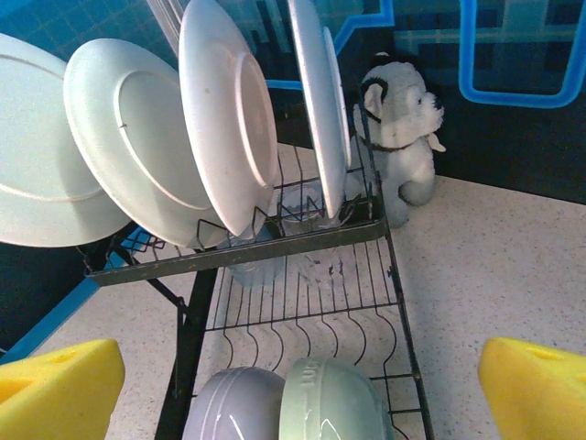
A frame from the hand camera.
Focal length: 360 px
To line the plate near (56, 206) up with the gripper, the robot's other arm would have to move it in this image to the right.
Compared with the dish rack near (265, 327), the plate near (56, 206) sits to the left in the photo.
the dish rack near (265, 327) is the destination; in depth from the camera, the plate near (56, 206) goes farther
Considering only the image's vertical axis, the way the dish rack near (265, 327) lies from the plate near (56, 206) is down.
